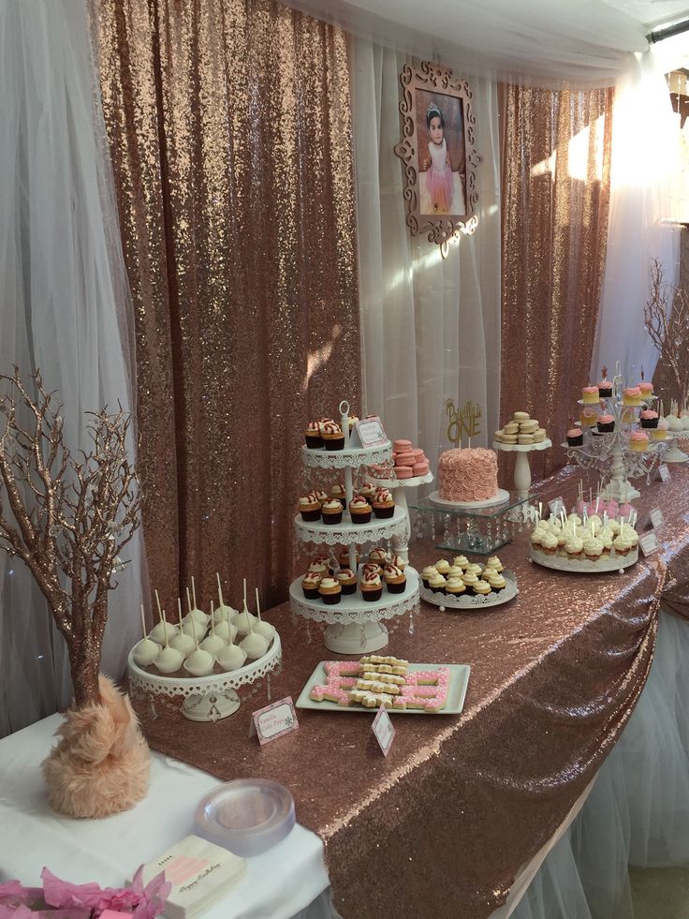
> the depth at the white cake pop @ (168, 656) (m)? Return JSON.
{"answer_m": 2.45}
> Which is farther away in this picture, the lace trim cake stand @ (353, 609) or the white candelabra? Return JSON.
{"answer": "white candelabra"}
> Is the white rectangular platter less than 3 m away from where the picture was taken? Return JSON.
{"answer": true}
> How far away from the viewer does the clear plastic lid sit (m)? Return JSON.
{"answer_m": 2.21}
> Of point (255, 457) and the framed portrait photo, which lies nearer to the camera? Return JSON.
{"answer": "point (255, 457)"}
> Can you measure the white cake pop @ (168, 656) to the lace trim cake stand @ (353, 609) (m)? Return JSON.
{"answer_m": 0.44}
